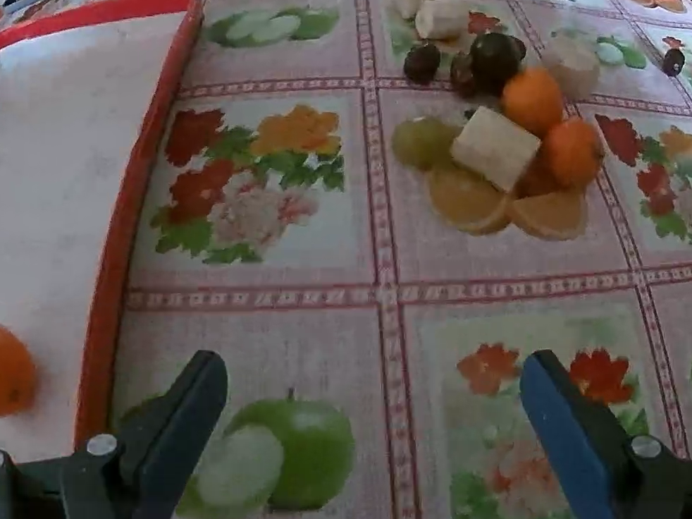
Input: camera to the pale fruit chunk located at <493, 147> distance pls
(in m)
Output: 0.18 meters.
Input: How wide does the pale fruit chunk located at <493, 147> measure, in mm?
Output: 33 millimeters.
